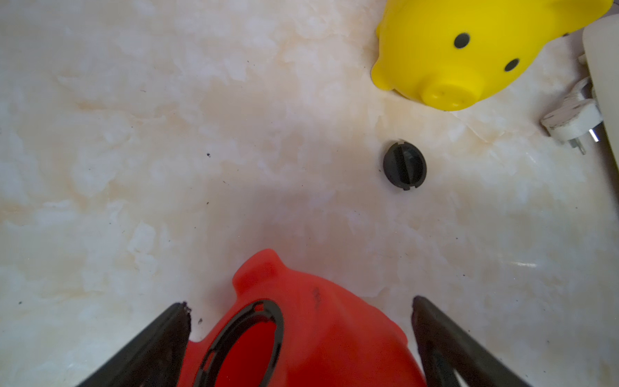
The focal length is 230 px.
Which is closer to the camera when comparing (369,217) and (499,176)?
(369,217)

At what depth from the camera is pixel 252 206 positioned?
0.164 metres

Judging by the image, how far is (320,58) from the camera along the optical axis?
20.0cm

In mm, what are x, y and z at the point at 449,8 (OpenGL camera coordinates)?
(79, 97, -130)

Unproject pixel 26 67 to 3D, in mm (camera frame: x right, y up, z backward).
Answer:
(-187, 77, -141)

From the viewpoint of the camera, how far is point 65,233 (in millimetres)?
133

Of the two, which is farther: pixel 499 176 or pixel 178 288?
pixel 499 176

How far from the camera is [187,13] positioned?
0.176 meters

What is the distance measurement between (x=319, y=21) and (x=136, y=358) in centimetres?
24.3

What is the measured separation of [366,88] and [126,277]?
0.220 metres

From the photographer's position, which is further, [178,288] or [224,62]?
[224,62]

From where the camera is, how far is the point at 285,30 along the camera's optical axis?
0.196 m

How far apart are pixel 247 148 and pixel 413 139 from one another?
0.472 feet

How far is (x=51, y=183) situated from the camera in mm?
135

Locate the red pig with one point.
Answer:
(335,341)

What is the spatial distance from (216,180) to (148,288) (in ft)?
0.240

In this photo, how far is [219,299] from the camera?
149mm

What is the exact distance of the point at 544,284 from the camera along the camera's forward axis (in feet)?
0.709
